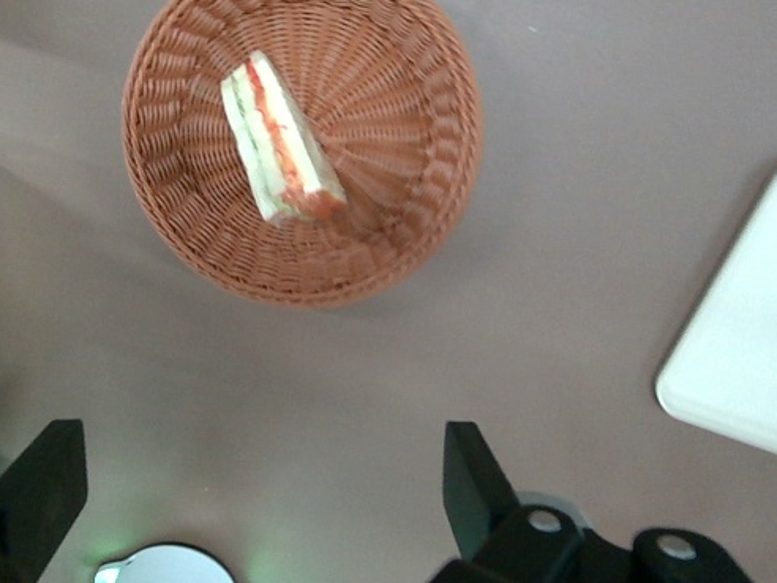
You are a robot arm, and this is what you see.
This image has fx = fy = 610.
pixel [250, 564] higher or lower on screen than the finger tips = lower
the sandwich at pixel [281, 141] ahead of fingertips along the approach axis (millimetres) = 314
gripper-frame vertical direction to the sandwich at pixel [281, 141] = up
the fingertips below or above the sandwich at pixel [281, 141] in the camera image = below
